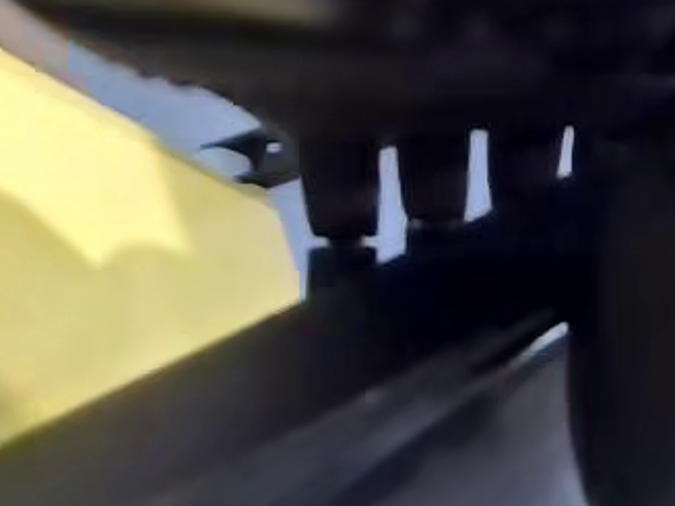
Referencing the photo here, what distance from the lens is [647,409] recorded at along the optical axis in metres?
0.062

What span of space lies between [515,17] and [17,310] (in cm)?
22.2

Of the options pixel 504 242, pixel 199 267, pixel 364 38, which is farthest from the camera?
pixel 199 267

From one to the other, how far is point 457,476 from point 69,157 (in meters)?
0.252

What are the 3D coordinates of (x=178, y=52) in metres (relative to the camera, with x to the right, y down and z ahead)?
(-0.014, -0.018, 0.060)

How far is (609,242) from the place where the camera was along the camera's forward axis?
64 mm

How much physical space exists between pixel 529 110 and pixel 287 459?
0.049 metres

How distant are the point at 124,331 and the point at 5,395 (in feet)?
0.260

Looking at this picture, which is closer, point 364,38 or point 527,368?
point 364,38

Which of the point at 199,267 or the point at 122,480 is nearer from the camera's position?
the point at 122,480

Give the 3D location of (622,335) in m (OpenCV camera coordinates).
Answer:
(0.031, 0.009, 0.064)

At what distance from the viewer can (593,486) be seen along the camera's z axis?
3.08 inches

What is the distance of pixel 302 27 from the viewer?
0.173 feet

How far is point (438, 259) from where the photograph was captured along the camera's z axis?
0.280 feet

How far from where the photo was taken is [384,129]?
0.223 feet

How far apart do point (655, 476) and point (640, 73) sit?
1.76 inches

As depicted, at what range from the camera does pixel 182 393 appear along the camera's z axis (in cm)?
7.8

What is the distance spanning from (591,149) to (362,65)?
1.76 inches

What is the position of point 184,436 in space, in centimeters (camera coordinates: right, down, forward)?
(-1.7, 2.1, 7.4)

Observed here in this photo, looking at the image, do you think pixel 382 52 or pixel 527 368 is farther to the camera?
pixel 527 368

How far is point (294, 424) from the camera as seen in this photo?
74 mm

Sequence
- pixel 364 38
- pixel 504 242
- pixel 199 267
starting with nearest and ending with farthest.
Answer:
pixel 364 38 → pixel 504 242 → pixel 199 267

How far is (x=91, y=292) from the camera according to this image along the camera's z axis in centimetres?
27.7
